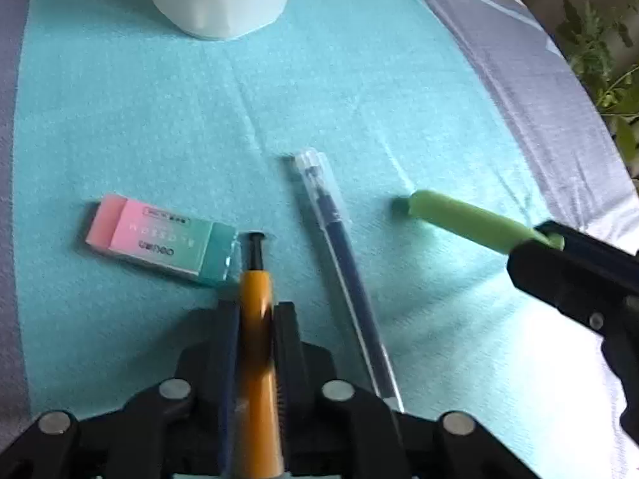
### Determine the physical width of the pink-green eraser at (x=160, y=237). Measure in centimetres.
Approximately 1.9 cm

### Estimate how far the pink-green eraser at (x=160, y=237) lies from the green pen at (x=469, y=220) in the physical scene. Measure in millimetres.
Approximately 108 mm

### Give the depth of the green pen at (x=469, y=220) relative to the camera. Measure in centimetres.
Approximately 12.7 cm

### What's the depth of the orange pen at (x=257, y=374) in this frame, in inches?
Approximately 4.4 in

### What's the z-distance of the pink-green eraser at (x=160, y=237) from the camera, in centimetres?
Approximately 12.4 cm

